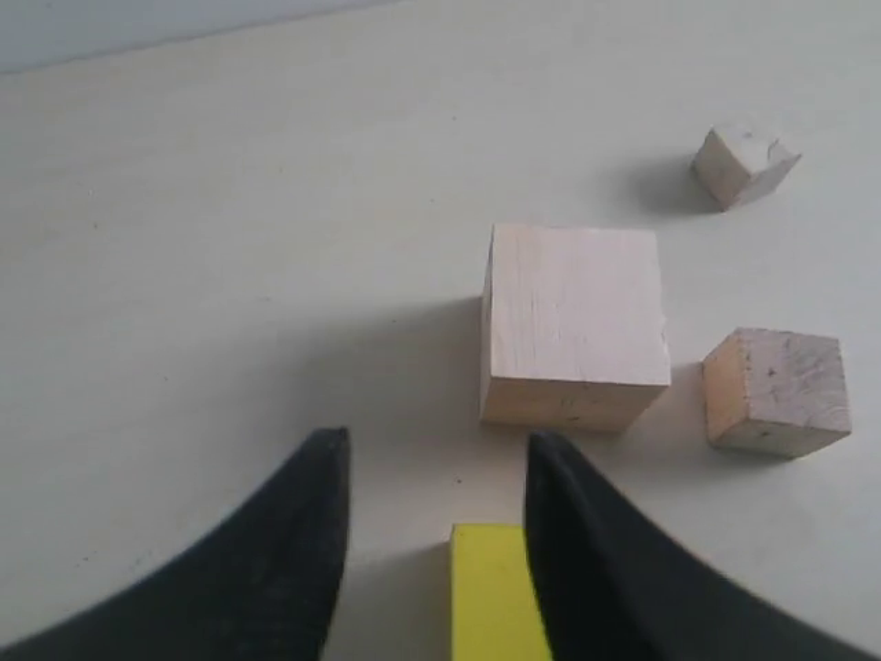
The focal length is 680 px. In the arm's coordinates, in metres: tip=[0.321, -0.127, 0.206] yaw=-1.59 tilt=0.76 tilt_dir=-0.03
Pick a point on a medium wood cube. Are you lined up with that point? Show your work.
Medium wood cube: at (576, 357)
Where the gripper would land if lowered vertically: (433, 548)
Gap right in the picture ≈ 0.062 m
Gap up in the picture ≈ 0.075 m
Picture right, in the arm's axes = (cos(yaw), sin(yaw)) = (cos(-1.59), sin(-1.59)) = (-0.019, -1.000)
Picture up, in the arm's axes = (-sin(yaw), cos(yaw)) = (1.000, -0.019)
Move = gap right × picture right + gap up × picture up = 0.062 × (-0.019, -1.000) + 0.075 × (1.000, -0.019) = (0.074, -0.063) m
Target = tip + move = (0.321, -0.127) + (0.074, -0.063) = (0.395, -0.190) m
Length of the move = √(0.074² + (-0.063)²) = 0.097 m
Lined up (within 0.02 m)? 0.097 ≥ 0.02, so no
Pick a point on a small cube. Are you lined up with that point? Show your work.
Small cube: at (775, 391)
Where the gripper would land if lowered vertically: (433, 548)
Gap right in the picture ≈ 0.161 m
Gap up in the picture ≈ 0.069 m
Picture right, in the arm's axes = (cos(yaw), sin(yaw)) = (cos(-1.59), sin(-1.59)) = (-0.019, -1.000)
Picture up, in the arm's axes = (-sin(yaw), cos(yaw)) = (1.000, -0.019)
Move = gap right × picture right + gap up × picture up = 0.161 × (-0.019, -1.000) + 0.069 × (1.000, -0.019) = (0.066, -0.162) m
Target = tip + move = (0.321, -0.127) + (0.066, -0.162) = (0.387, -0.289) m
Length of the move = √(0.066² + (-0.162)²) = 0.175 m
Lined up (within 0.02 m)? 0.175 ≥ 0.02, so no
